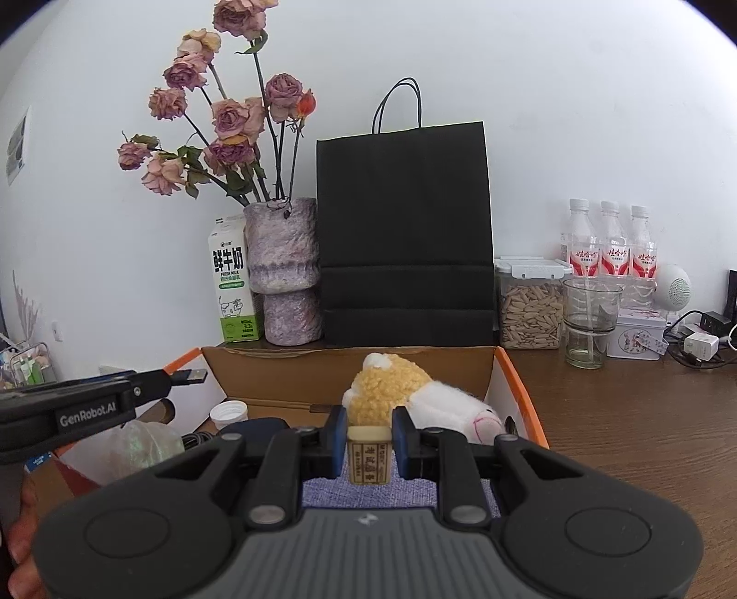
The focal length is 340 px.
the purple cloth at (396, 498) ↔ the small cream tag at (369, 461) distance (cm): 6.5
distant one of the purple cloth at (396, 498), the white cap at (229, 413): white cap
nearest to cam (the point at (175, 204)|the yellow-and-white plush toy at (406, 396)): yellow-and-white plush toy at (406, 396)
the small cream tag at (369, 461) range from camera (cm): 12.6
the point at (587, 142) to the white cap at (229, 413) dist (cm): 66.5
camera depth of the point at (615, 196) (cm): 44.4
